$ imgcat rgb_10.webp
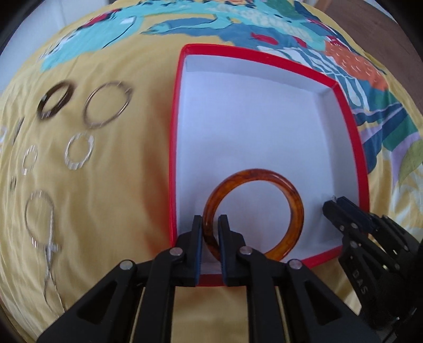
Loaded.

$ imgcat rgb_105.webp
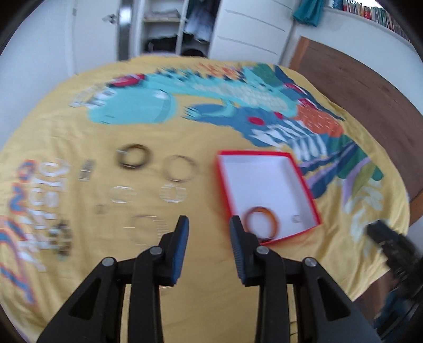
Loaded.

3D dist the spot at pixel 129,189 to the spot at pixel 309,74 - 146.2 centimeters
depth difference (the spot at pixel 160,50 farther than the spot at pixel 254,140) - 70.4 centimeters
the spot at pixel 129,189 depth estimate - 29.9 centimeters
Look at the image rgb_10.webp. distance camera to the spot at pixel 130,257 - 10.3 centimeters
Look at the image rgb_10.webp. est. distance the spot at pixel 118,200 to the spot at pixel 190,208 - 6.0 centimeters
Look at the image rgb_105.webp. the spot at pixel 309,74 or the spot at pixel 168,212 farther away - The spot at pixel 309,74
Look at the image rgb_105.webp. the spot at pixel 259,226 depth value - 30.1 centimeters
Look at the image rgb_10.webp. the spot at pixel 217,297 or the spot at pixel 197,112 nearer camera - The spot at pixel 217,297
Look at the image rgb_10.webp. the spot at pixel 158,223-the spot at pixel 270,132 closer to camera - The spot at pixel 158,223
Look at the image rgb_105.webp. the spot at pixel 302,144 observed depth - 49.3 centimeters
